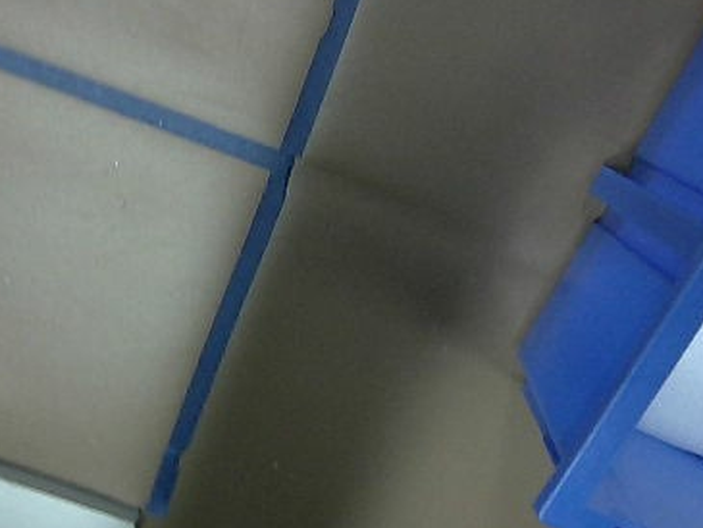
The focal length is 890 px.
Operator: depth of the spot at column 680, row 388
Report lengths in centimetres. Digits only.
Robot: 40.2
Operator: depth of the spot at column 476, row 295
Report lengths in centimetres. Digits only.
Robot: 40.7
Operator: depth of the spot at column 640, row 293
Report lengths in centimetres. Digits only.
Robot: 31.4
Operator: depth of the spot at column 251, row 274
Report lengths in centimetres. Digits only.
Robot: 40.6
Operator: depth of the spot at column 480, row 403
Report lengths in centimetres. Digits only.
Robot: 42.0
